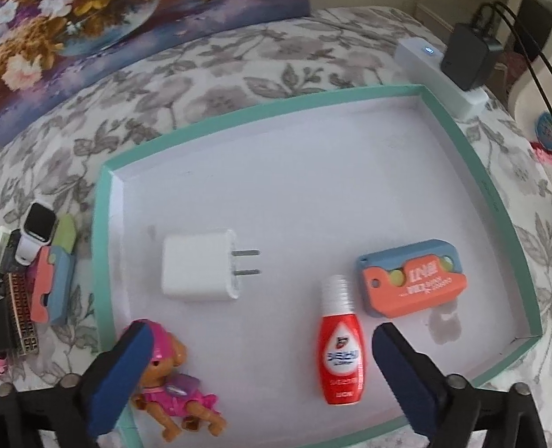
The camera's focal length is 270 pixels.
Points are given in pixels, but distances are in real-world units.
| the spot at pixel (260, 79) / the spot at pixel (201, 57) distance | 0.102 m |
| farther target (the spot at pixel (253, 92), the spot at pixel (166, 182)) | the spot at pixel (253, 92) |
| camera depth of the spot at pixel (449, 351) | 0.143 m |
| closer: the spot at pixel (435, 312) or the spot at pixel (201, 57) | the spot at pixel (435, 312) |
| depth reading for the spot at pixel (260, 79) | 0.254 m |
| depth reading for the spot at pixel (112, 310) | 0.158 m |
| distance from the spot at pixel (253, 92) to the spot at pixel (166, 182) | 0.124 m |
